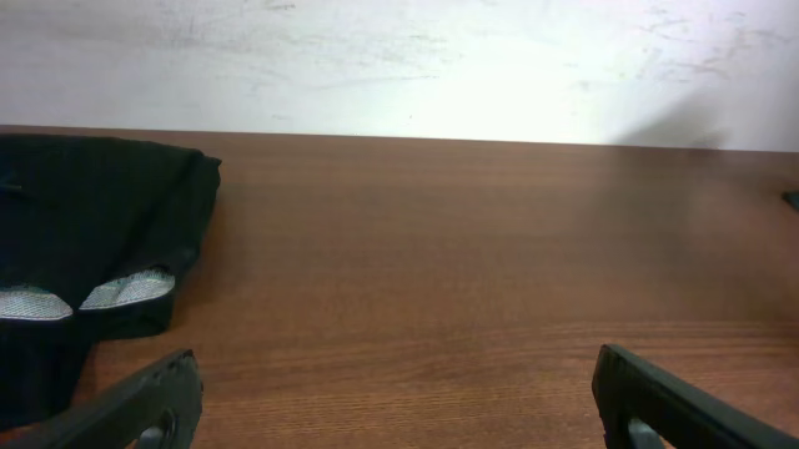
Question: How distant is the black garment located at x=106, y=198 from the gripper fingertips (centimeters)?
Answer: 32.4 cm.

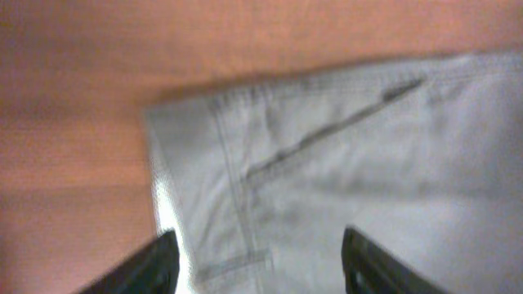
Question: How distant is the grey shorts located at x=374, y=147 from the gripper fingertips (centimeters)?
Answer: 13.7 cm.

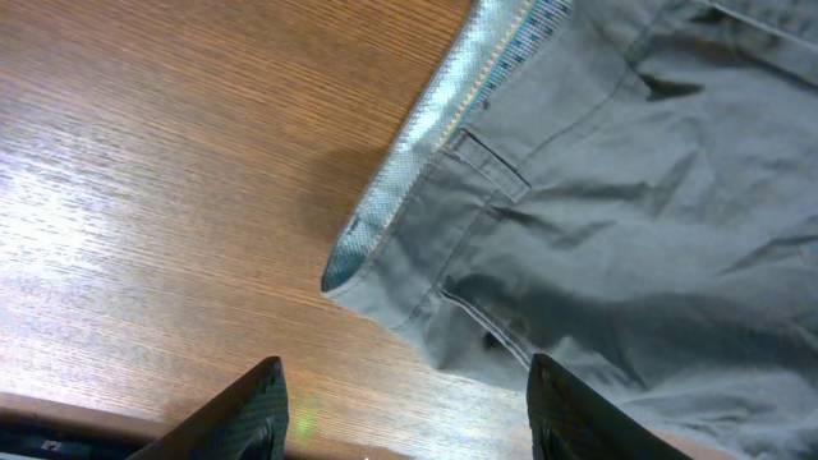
Question: How distant is the grey shorts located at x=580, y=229 from the gripper fingertips (centimeters)?
Answer: 14.8 cm.

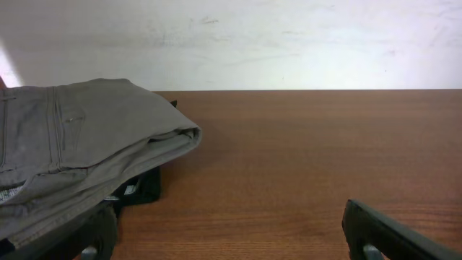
Question: How distant is the cloth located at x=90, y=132 from the gripper fingertips (centimeters)?
Answer: 28.0 cm.

